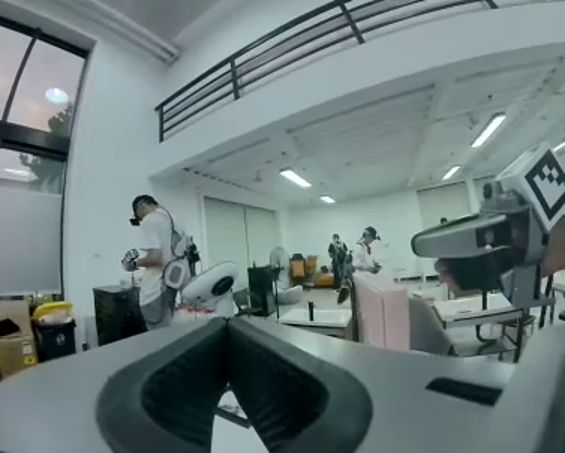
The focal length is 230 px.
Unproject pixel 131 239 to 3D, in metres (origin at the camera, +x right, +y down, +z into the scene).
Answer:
(-2.017, 0.210, 2.606)

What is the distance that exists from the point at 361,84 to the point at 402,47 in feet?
1.685

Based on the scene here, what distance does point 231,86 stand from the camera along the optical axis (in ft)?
8.337

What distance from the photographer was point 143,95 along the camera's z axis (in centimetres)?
288.5

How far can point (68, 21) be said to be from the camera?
153.9 centimetres

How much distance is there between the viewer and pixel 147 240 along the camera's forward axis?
52.99 inches

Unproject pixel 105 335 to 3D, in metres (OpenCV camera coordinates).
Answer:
(-1.621, 1.113, 1.650)

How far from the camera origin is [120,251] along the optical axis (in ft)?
8.026

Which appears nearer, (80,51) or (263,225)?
(80,51)

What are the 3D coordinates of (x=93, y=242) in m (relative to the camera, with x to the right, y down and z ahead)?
(-2.235, 0.241, 2.117)

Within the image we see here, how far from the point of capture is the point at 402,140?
338.8cm

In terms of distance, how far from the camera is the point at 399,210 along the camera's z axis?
6.082 m

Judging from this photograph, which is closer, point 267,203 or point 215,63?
point 215,63

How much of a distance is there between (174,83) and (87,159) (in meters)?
2.099

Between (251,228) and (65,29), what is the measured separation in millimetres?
5536

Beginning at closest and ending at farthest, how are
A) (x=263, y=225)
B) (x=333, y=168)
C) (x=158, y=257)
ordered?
1. (x=158, y=257)
2. (x=333, y=168)
3. (x=263, y=225)

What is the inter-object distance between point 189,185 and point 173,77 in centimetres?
204.1

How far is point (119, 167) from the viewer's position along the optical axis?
8.198ft

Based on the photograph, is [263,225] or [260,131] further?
[263,225]

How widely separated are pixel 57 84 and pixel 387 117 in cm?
457.0

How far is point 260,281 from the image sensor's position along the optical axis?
461.0cm

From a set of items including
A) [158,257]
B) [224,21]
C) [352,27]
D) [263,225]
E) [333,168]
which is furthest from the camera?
[263,225]

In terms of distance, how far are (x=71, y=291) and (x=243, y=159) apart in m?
3.073
